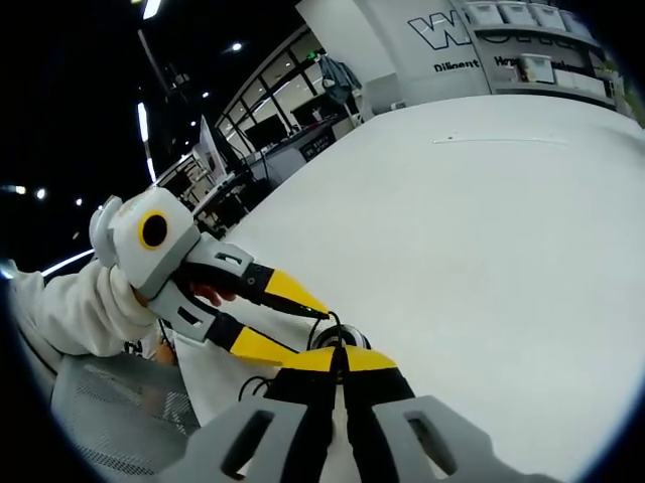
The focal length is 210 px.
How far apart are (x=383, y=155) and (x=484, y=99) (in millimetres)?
603

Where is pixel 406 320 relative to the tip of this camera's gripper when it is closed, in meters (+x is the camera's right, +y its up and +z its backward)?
(0.049, 0.009, -0.016)

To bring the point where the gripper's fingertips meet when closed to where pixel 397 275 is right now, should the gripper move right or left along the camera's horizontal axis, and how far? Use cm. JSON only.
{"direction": "right", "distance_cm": 5.1}

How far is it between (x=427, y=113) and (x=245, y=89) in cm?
460.0

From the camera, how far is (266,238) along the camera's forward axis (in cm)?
37.1

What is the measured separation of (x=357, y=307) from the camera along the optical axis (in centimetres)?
17.2

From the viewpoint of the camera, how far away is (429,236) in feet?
0.62

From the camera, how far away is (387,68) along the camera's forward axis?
160.7 cm

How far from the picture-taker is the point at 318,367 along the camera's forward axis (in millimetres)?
79

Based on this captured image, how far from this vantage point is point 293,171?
213.4 centimetres

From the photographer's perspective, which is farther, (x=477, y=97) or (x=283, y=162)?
(x=283, y=162)

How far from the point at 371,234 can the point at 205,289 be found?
0.19 meters

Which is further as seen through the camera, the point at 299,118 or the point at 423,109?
the point at 299,118

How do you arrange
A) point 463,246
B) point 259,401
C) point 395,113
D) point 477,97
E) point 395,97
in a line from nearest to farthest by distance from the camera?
point 259,401, point 463,246, point 477,97, point 395,113, point 395,97

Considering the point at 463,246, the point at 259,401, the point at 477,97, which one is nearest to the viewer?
the point at 259,401

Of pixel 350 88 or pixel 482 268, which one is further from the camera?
pixel 350 88

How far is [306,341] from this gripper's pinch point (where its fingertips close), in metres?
0.05

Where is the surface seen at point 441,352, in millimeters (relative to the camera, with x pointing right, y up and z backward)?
(68, -67, -110)

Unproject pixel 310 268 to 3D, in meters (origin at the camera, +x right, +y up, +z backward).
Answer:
(-0.026, -0.024, -0.242)

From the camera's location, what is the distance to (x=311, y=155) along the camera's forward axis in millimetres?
2046

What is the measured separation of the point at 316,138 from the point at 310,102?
133.8 centimetres

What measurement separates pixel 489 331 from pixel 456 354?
2.7 cm

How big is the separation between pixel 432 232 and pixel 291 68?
13.493ft

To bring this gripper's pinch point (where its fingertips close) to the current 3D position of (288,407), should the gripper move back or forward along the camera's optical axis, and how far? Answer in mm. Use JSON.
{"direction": "back", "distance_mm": 75}

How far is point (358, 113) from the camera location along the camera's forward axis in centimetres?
216.3

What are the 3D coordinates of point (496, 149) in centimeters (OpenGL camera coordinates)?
(26.0, 15.6, -23.9)

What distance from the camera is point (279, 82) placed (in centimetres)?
303.6
